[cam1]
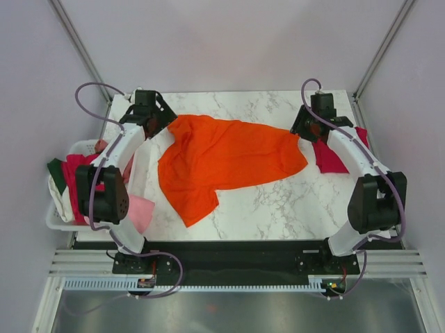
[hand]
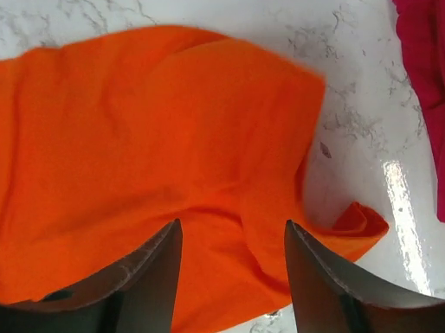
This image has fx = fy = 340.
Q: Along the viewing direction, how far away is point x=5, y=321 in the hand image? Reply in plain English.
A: 0.041 m, roughly.
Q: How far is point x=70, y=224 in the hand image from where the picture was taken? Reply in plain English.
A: Roughly 0.359 m from the viewpoint.
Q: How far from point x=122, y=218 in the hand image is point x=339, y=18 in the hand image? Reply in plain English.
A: ~0.255 m
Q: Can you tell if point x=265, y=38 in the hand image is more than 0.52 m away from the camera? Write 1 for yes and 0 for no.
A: 0
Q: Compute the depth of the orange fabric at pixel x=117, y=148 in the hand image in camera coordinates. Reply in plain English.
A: Maybe 0.318 m.
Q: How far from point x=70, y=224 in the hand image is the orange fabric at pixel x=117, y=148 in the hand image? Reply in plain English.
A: Estimated: 0.108 m.
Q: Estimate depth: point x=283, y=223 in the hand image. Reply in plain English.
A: Close to 0.264 m.
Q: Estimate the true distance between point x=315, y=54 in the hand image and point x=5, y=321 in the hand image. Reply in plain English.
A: roughly 0.256 m
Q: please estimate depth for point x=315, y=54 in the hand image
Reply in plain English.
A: I'd say 0.254 m.
